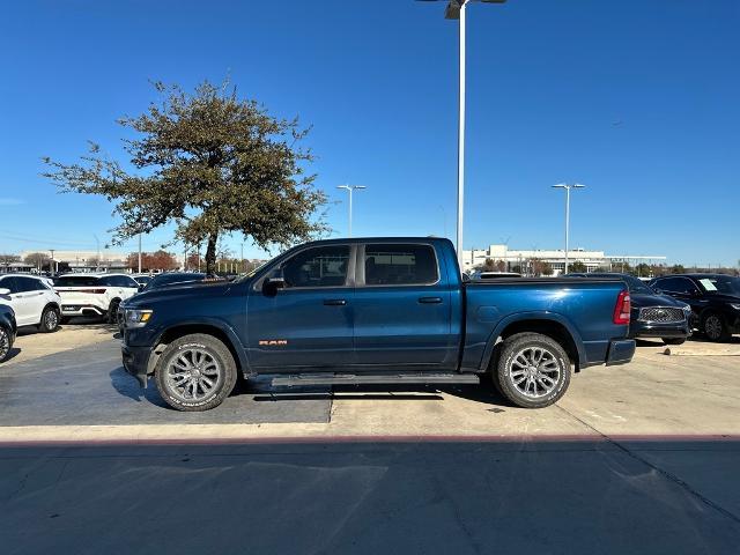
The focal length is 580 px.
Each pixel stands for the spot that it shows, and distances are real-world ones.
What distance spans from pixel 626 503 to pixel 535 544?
102 cm

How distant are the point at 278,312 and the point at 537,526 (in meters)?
3.78

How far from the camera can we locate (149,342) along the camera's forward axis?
6.68 metres

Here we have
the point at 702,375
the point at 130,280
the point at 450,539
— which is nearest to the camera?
the point at 450,539

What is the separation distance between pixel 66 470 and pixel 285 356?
8.22 ft

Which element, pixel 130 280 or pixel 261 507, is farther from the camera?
pixel 130 280

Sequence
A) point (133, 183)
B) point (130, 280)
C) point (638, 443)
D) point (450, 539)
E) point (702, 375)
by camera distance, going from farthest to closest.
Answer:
point (130, 280) → point (133, 183) → point (702, 375) → point (638, 443) → point (450, 539)

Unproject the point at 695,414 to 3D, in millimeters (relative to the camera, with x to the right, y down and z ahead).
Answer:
(3755, 1581, 6637)

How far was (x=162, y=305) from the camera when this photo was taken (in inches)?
263

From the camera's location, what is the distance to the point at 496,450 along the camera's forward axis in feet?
17.4

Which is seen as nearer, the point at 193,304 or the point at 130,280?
the point at 193,304

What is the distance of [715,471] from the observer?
475 centimetres

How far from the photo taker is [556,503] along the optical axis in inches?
164

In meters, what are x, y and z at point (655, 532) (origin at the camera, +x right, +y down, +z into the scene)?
(1.84, 1.64, 3.71)

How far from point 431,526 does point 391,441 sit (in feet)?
5.83

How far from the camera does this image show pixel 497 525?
3.81 metres

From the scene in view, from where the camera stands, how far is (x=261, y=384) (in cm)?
814

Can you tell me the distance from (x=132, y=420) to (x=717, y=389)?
7.68 metres

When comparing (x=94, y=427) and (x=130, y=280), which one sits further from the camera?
(x=130, y=280)

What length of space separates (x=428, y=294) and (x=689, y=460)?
3036 mm

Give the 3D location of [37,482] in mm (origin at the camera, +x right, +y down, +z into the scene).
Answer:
(-2627, 1622, 4547)

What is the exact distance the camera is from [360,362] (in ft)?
22.1

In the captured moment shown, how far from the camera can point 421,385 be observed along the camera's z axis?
8.00 m
